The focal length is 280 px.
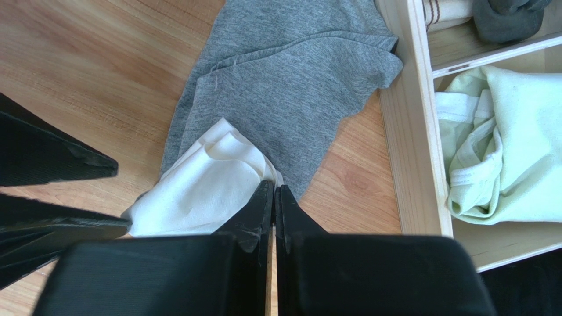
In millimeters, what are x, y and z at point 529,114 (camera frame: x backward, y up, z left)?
(-136, 21, -122)

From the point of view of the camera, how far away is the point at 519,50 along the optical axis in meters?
0.131

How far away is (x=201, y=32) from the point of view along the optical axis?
0.531ft

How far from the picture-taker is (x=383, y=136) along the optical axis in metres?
0.186

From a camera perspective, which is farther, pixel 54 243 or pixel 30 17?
pixel 30 17

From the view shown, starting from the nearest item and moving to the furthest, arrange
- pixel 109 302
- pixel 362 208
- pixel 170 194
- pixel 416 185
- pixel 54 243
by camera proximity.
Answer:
pixel 109 302
pixel 54 243
pixel 170 194
pixel 416 185
pixel 362 208

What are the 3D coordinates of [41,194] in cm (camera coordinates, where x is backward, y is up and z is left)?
(-17.2, -2.3, 14.5)

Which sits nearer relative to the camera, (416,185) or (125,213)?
(125,213)

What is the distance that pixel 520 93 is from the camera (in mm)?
136

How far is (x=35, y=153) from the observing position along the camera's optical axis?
0.119m

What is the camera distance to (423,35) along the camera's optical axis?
0.126m

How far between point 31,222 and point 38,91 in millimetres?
106

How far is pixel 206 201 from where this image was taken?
0.141 meters

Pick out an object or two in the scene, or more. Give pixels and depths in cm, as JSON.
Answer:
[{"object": "pale green garment", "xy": [508, 131], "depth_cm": 13.8}]

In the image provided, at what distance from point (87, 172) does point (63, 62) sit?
2.70 inches

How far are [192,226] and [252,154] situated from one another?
0.046 meters

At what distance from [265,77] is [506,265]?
196mm

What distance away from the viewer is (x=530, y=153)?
0.139 m
